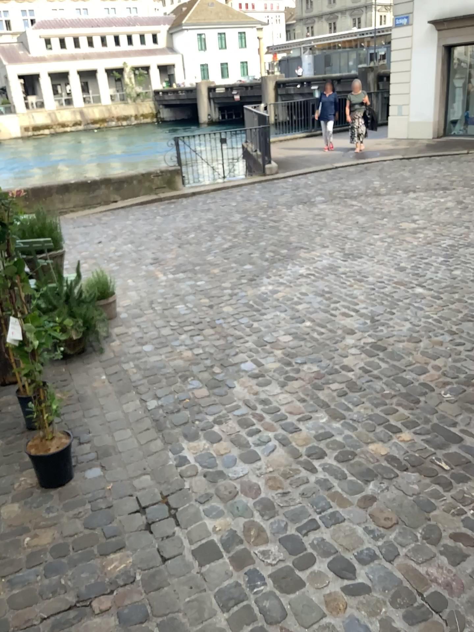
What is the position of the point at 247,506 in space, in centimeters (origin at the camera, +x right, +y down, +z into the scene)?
(4, 80, 213)

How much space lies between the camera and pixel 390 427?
101 inches

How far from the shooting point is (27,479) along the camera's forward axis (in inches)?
96.2

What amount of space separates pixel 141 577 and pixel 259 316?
2467 mm

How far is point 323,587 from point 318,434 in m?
0.88

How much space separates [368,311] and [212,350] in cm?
124

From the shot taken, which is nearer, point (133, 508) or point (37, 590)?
point (37, 590)

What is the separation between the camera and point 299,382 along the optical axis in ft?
10.0

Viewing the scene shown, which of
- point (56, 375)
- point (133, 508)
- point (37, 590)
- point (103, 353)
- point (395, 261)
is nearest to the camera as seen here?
point (37, 590)

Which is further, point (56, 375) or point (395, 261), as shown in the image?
point (395, 261)

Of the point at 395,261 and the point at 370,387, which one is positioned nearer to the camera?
the point at 370,387

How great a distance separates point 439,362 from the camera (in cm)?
310

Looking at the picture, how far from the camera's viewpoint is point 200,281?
16.3 feet

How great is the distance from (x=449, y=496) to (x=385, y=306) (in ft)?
6.86

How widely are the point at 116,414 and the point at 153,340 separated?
98 centimetres

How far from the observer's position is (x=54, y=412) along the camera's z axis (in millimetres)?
2383

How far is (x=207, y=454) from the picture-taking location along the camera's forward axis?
8.17ft

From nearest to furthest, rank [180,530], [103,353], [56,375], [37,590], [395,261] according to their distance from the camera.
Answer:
[37,590] → [180,530] → [56,375] → [103,353] → [395,261]

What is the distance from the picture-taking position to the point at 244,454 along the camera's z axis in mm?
2455

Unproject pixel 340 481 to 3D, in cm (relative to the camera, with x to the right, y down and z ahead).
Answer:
(44, 72, 222)

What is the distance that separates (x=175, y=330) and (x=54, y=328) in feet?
5.37

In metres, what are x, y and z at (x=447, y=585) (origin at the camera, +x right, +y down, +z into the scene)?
(0.68, 0.89, 1.70)

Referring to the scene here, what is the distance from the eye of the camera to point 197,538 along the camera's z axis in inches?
79.3
